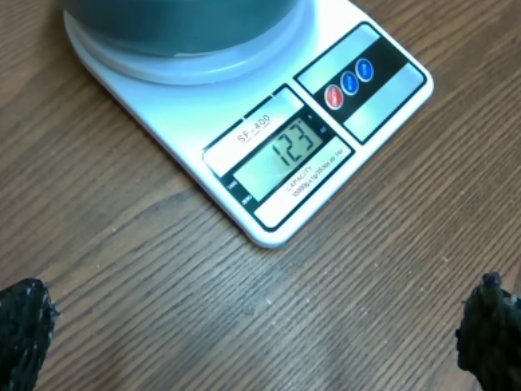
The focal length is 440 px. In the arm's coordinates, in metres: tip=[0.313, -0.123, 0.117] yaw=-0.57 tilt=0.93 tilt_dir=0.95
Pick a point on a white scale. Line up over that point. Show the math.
White scale: at (273, 111)
Going straight down, the gripper lands at: (244, 342)
Offset right in the image ≈ 0.012 m
Offset up in the image ≈ 0.116 m
Image right, in the arm's axes = (cos(yaw), sin(yaw)) = (cos(-0.57), sin(-0.57)) = (0.842, -0.540)
Image up, in the arm's axes = (-sin(yaw), cos(yaw)) = (0.540, 0.842)
Move = offset right × image right + offset up × image up = 0.012 × (0.842, -0.540) + 0.116 × (0.540, 0.842) = (0.073, 0.091) m
New position = tip + move = (0.313, -0.123) + (0.073, 0.091) = (0.386, -0.032) m
Distance to move = √(0.073² + 0.091²) = 0.117 m
Lined up before moving (within 0.02 m)? 0.117 ≥ 0.02, so no
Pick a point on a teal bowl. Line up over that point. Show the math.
Teal bowl: at (190, 23)
Going straight down, the gripper lands at: (244, 342)
Offset right in the image ≈ -0.029 m
Offset up in the image ≈ 0.118 m
Image right, in the arm's axes = (cos(yaw), sin(yaw)) = (cos(-0.57), sin(-0.57)) = (0.842, -0.540)
Image up, in the arm's axes = (-sin(yaw), cos(yaw)) = (0.540, 0.842)
Move = offset right × image right + offset up × image up = -0.029 × (0.842, -0.540) + 0.118 × (0.540, 0.842) = (0.039, 0.115) m
New position = tip + move = (0.313, -0.123) + (0.039, 0.115) = (0.352, -0.008) m
Distance to move = √(0.039² + 0.115²) = 0.121 m
Lined up before moving (within 0.02 m)? 0.121 ≥ 0.02, so no
